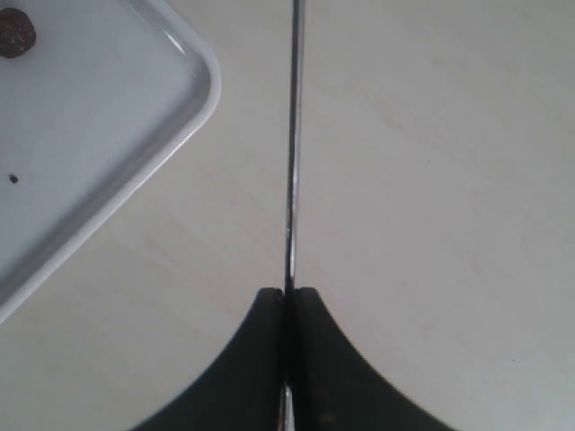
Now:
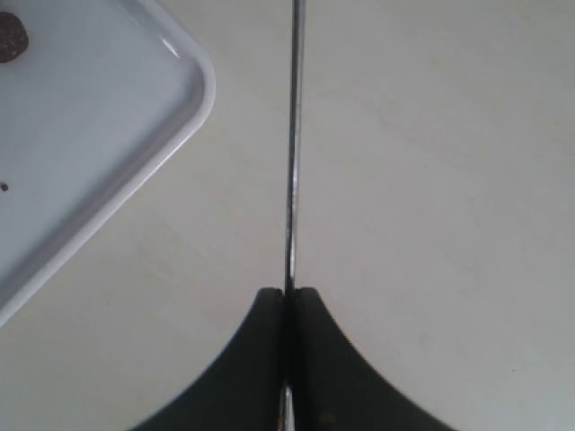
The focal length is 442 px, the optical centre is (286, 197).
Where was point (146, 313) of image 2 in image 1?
[151, 305]
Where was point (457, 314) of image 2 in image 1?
[456, 307]
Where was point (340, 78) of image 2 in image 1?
[342, 75]
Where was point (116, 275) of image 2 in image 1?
[121, 267]
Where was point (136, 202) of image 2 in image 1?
[141, 196]
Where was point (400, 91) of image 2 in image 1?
[401, 88]
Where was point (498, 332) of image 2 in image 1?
[496, 325]
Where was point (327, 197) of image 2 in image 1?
[329, 192]
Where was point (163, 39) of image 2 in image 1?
[169, 35]
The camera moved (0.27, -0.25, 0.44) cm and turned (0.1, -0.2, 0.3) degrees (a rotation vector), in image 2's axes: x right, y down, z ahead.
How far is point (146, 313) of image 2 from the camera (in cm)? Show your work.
Match in image 1: (151, 305)
Lens distortion: small
With the camera's turn undone = (151, 305) rotated by (-0.1, 0.2, -0.3) degrees = (153, 306)
Shift in x = 153 - 146 = 7 px, too small to triangulate
Depth ≈ 24.8 cm
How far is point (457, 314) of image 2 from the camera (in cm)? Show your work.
Match in image 1: (456, 307)
Lens distortion: small
With the camera's turn undone = (456, 307) rotated by (-0.1, 0.2, -0.3) degrees = (458, 307)
Shift in y = 307 - 314 = -7 px, too small to triangulate
Depth ≈ 24.9 cm
